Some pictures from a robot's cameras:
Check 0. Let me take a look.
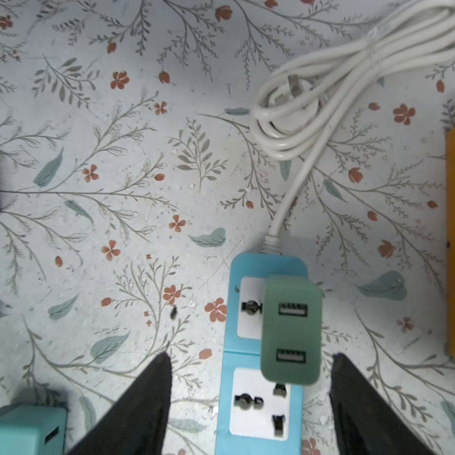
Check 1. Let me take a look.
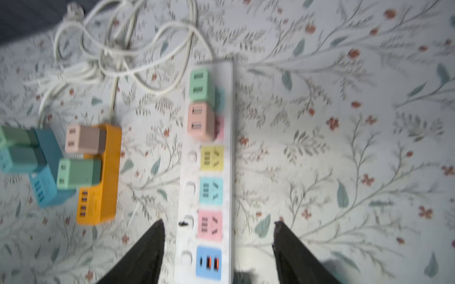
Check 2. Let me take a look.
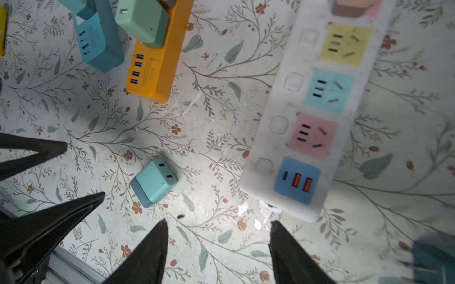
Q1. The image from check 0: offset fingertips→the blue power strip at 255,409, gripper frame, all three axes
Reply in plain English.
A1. To bring the fingertips to the blue power strip at 255,409, the gripper must move 0.3 centimeters to the right, 7.1 centimeters down and 2.5 centimeters forward.

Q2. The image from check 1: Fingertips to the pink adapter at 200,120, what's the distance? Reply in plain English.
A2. Straight-line range from the fingertips to the pink adapter at 200,120: 12.4 centimeters.

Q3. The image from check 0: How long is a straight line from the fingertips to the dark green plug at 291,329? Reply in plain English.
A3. The separation between the fingertips and the dark green plug at 291,329 measures 2.4 centimeters.

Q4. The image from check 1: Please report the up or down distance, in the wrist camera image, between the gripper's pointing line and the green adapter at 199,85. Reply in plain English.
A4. To line the gripper up with the green adapter at 199,85 in its own frame, it must move 5.3 centimeters up.

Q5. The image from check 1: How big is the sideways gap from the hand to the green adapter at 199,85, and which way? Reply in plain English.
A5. Taken left-right from the claw, the green adapter at 199,85 is located 2.3 centimeters to the left.

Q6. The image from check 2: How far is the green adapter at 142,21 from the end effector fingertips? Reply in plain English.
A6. The gap between the jaw tips and the green adapter at 142,21 is about 19.6 centimeters.

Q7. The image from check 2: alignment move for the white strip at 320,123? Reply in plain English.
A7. For the TCP to aim directly at the white strip at 320,123, the required in-plane correction is 9.6 centimeters to the right and 3.2 centimeters up.

